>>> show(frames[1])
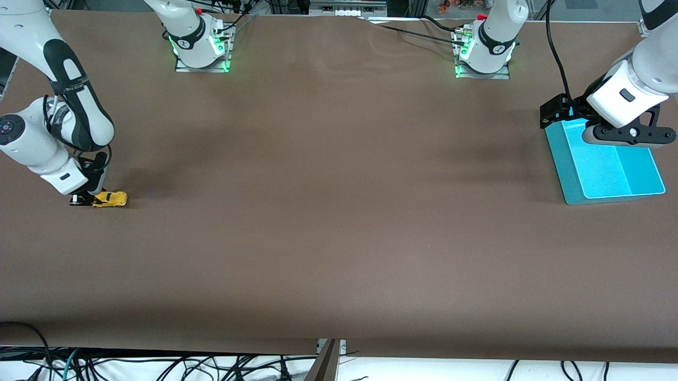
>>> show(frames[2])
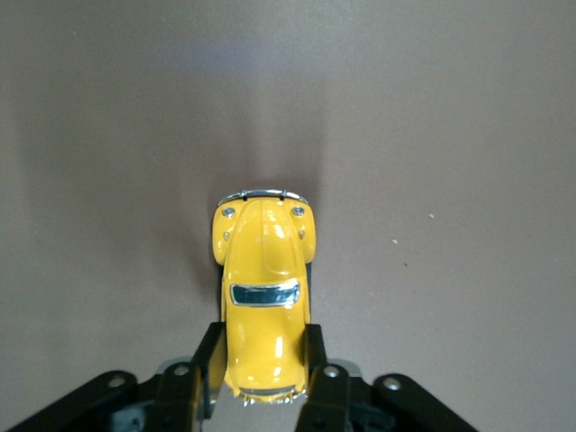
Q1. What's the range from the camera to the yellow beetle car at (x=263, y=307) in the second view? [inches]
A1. 5.8 inches.

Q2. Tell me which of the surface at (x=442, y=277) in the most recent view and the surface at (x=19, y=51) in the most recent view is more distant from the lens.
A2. The surface at (x=442, y=277) in the most recent view.

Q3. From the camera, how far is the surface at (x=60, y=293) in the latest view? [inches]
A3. 6.4 inches.

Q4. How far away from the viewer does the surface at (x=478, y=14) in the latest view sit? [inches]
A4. 6.2 inches.

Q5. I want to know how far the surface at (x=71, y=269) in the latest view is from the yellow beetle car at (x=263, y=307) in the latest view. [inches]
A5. 3.6 inches.

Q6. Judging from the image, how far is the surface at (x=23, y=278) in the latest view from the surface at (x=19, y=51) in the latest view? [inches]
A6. 3.8 inches.

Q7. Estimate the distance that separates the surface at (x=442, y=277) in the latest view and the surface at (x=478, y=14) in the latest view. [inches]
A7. 5.0 inches.

